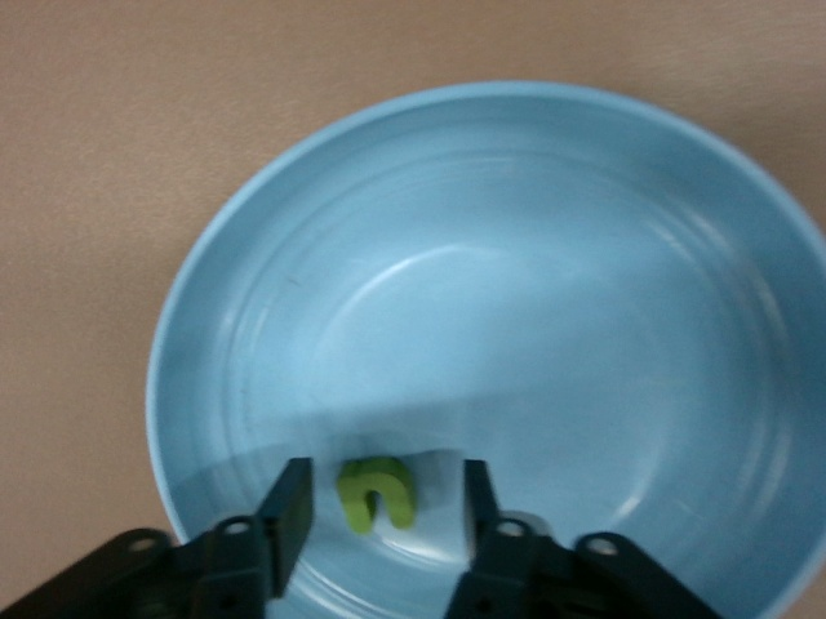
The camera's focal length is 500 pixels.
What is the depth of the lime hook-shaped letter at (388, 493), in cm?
16.0
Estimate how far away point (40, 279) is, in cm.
16.1
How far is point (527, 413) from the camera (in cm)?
15.9
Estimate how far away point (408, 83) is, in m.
0.140
